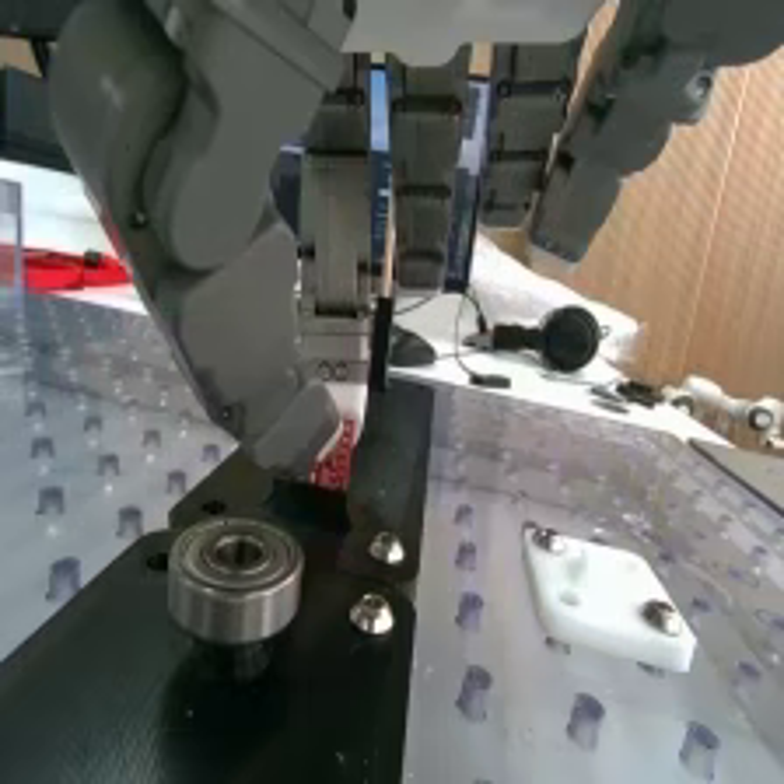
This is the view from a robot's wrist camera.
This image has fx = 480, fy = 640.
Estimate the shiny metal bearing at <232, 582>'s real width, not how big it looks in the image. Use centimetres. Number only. 2.1
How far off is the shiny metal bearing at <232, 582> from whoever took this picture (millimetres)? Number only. 80
